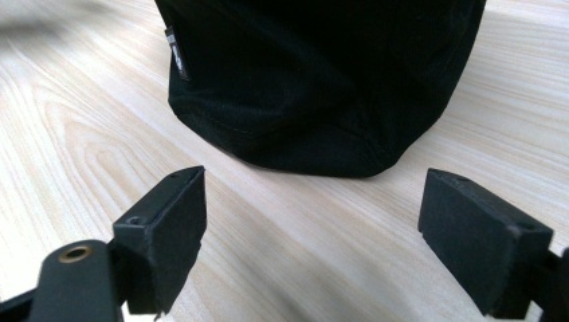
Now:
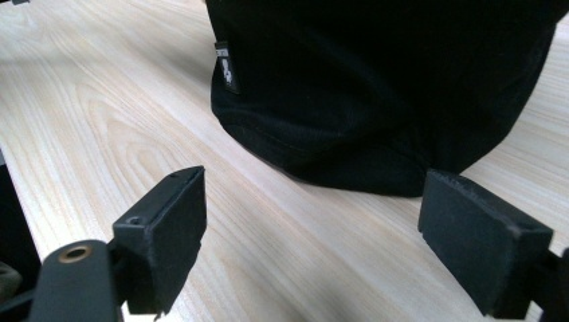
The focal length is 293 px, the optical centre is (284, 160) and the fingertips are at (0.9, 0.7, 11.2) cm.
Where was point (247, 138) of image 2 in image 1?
[199, 127]
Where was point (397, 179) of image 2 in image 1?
[350, 159]
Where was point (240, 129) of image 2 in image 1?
[192, 117]
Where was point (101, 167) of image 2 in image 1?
[57, 170]
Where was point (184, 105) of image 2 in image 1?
[146, 101]
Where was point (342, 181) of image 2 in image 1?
[299, 166]
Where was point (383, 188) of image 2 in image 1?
[338, 170]
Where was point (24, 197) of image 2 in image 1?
out of view
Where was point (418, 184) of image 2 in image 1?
[368, 163]
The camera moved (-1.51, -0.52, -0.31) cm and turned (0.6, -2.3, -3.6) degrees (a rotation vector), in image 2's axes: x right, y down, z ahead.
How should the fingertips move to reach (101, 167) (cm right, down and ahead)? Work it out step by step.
Match in image 1: (57, 170)
Lens distortion: small
With the camera's turn undone = (57, 170) rotated by (-0.6, 2.3, 3.6) degrees = (75, 159)
Disparity in x = 75 − 101 = -26 px
Pixels from centre = 75 − 284 = -209 px
Depth = (focal length × move right − pixels from centre × move ahead) / disparity = (293 × (-1.51) − (-209) × (-0.31)) / (-26) = (-442.43 − 64.79) / (-26) = -507.22 / (-26) = 19.5 cm
Right of the camera = (x − centre x) × depth / focal length = (101 − 284) × 19.5 / 293 = -12.2 cm
Down from the camera = (y − centre y) × depth / focal length = (167 − 160) × 19.5 / 293 = 0.5 cm
From the fingertips = (right, down, depth) − fingertips = (-12.2, 0.5, 19.5) − (0.9, 0.7, 11.2) = (-13.1, -0.2, 8.3) cm
Between the fingers? no
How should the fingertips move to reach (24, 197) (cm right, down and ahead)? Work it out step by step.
Match in image 1: out of view, so can't triangulate
Estimated depth ≈ 18.0 cm
Right of the camera = (x − centre x) × depth / focal length = (24 − 284) × 18.0 / 293 = -16.0 cm
Down from the camera = (y − centre y) × depth / focal length = (197 − 160) × 18.0 / 293 = 2.3 cm
From the fingertips = (right, down, depth) − fingertips = (-16.0, 2.3, 18.0) − (0.9, 0.7, 11.2) = (-16.9, 1.6, 6.8) cm
Between the fingers? no
